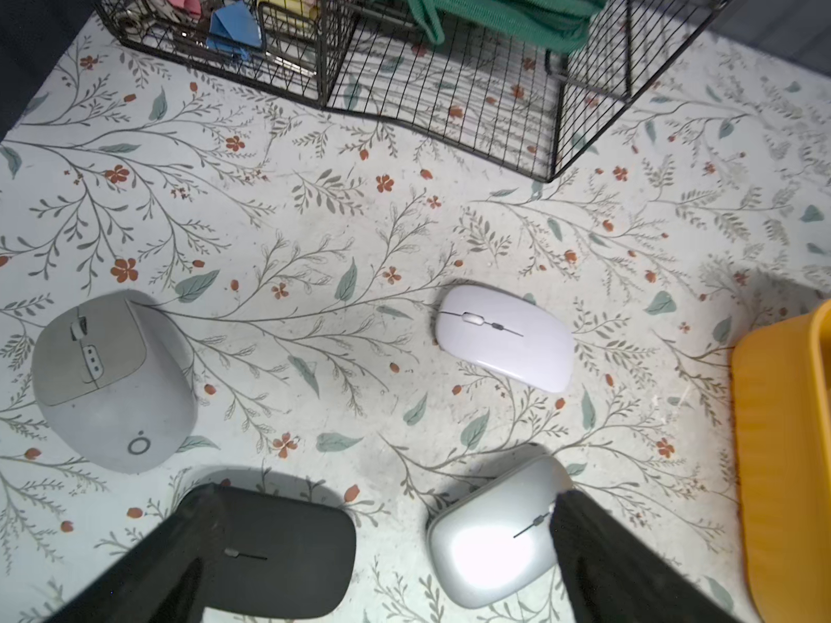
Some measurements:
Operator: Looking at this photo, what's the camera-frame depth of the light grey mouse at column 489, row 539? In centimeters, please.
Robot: The camera is 21.7 centimeters from the light grey mouse at column 489, row 539.
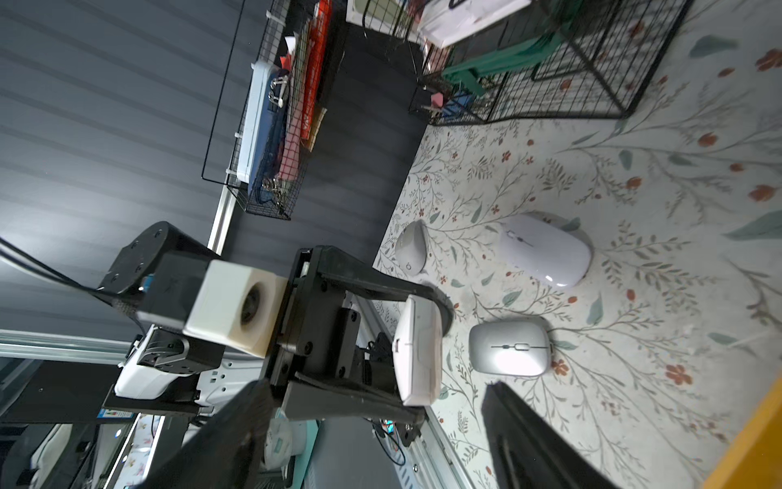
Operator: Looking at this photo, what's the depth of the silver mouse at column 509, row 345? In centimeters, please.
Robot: The camera is 31.3 centimeters from the silver mouse at column 509, row 345.
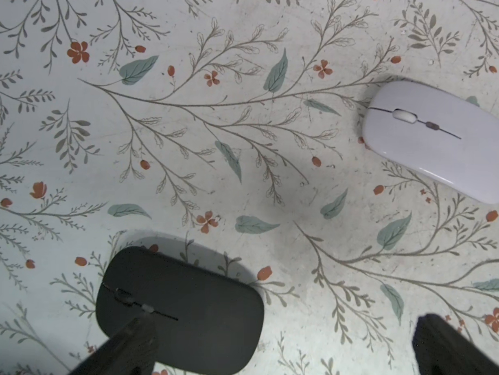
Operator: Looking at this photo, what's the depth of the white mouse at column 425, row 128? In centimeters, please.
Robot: The camera is 18.2 centimeters from the white mouse at column 425, row 128.
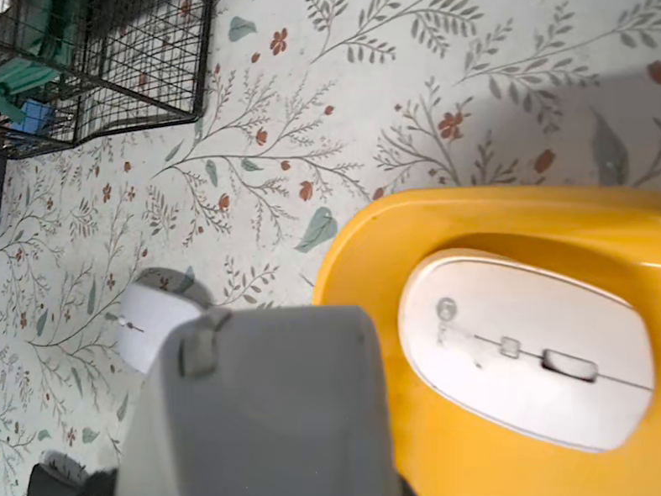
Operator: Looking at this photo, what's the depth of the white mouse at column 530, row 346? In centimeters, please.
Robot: The camera is 20.6 centimeters from the white mouse at column 530, row 346.
